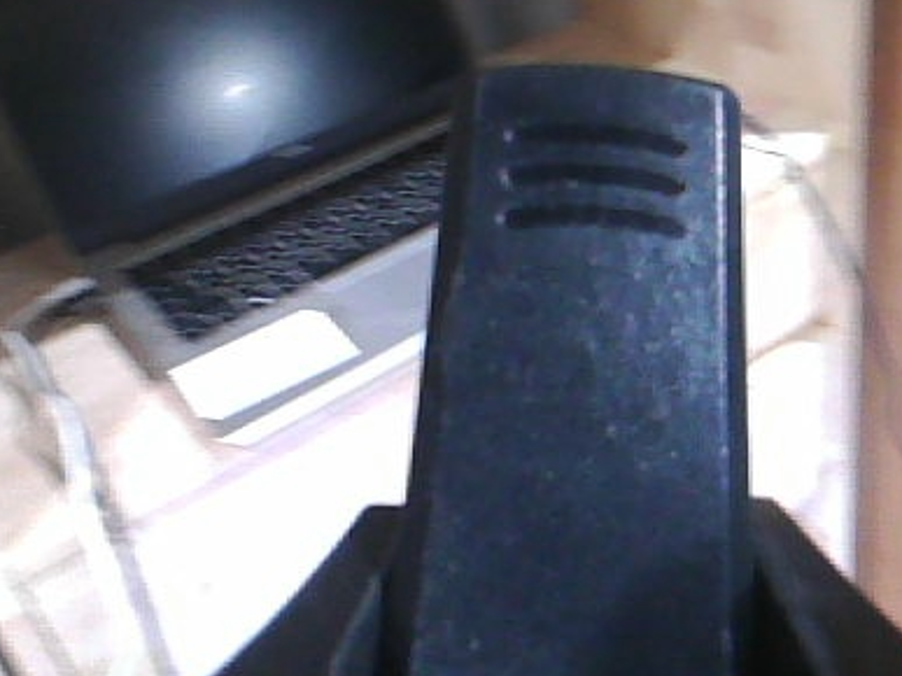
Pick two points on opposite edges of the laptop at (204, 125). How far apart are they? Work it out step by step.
Real size ≈ 30.7 cm
Edges: (50, 202), (447, 5)
Apparent size = √((447 - 50)² + (202 - 5)²) = 443 px
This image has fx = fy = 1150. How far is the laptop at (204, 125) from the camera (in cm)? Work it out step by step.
Distance = focal length · real size / apparent size = 1150 · 30.7 / 443 = 79.7 cm
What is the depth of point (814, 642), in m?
0.088
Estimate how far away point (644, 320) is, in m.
0.109
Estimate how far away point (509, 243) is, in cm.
11.2
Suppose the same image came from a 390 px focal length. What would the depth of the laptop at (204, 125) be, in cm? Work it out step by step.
Distance = focal length · real size / apparent size = 390 · 30.7 / 443 = 27.0 cm
